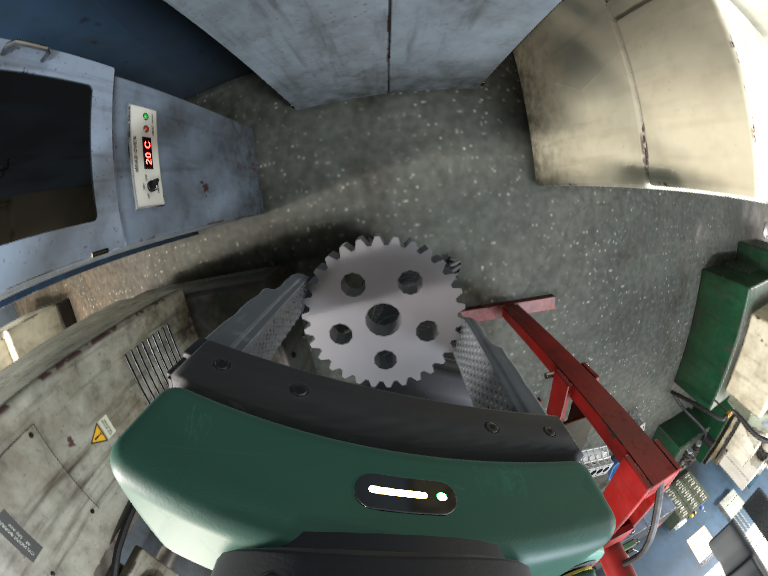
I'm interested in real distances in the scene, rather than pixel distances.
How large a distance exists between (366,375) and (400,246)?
0.285 ft

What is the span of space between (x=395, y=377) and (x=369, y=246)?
0.286ft

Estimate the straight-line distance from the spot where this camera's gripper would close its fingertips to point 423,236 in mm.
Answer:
1313

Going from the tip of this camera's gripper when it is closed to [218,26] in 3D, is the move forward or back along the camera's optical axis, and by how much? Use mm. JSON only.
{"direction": "forward", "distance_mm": 236}

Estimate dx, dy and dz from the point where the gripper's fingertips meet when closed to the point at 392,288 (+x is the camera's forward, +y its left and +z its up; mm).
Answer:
(-17, -5, 16)

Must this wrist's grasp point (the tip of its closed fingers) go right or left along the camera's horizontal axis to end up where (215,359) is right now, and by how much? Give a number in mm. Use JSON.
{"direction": "left", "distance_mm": 42}

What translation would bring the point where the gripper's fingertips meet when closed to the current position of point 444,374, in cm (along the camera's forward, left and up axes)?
(39.5, -12.6, -16.3)

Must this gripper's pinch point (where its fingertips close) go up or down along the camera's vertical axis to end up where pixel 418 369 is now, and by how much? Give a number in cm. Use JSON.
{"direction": "down", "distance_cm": 3.7}

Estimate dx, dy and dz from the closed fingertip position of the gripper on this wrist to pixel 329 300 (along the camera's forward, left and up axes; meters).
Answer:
(-0.014, 0.032, 0.009)

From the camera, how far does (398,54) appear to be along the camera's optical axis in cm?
79.5

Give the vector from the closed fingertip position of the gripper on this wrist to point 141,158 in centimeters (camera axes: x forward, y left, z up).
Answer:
(35.5, 65.2, 36.5)

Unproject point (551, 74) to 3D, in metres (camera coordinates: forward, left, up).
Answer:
(0.890, -0.733, 0.934)

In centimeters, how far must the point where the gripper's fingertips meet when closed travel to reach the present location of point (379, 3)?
78.3

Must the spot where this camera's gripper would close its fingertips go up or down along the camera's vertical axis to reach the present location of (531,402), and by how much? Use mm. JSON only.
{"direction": "down", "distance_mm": 30}

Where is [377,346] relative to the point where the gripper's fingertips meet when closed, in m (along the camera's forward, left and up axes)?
(-0.005, 0.004, -0.020)

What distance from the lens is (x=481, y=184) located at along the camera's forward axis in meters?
1.366

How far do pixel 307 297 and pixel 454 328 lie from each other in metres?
0.091

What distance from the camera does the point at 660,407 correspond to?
1.915 meters

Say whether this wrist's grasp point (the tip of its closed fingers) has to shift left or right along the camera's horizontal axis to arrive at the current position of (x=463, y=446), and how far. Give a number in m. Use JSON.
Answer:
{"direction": "right", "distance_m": 0.019}

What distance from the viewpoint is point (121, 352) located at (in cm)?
73.2
